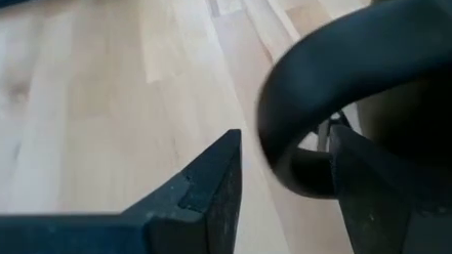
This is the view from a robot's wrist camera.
> To aim at the handle @ x=413, y=35, where should the TCP go, across and up or down? Use cm. Return JSON. Use signs: + is left and down.
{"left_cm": -2.9, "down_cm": -4.0}
> camera to the handle @ x=413, y=35 distance pls
Use cm. Return JSON.
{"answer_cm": 8.2}
